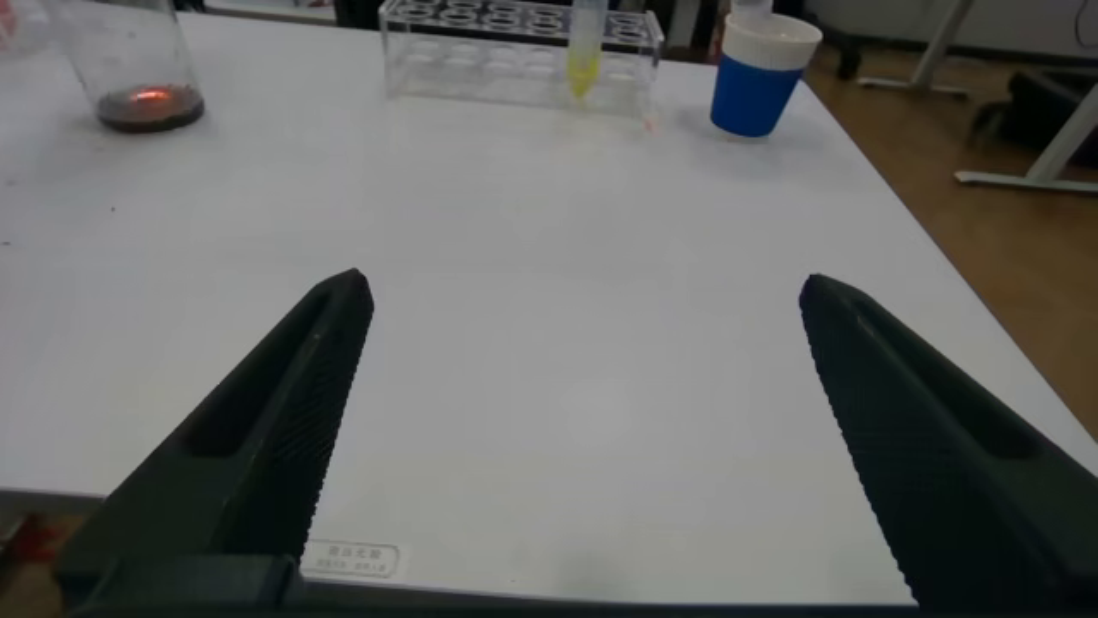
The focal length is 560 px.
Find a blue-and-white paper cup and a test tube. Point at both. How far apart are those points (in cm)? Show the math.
Blue-and-white paper cup: pixel (767, 45), depth ≈ 43.2 cm
Test tube: pixel (580, 59), depth ≈ 49.0 cm
Offset across the image ≈ 14.3 cm
Depth offset = 49.0 − 43.2 = 5.8 cm
Distance = √(offset across the image² + depth offset²) = √(14.3² + 5.8²) = 15.4 cm
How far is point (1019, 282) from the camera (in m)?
1.62
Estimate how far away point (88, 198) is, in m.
0.36
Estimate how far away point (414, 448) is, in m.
0.24
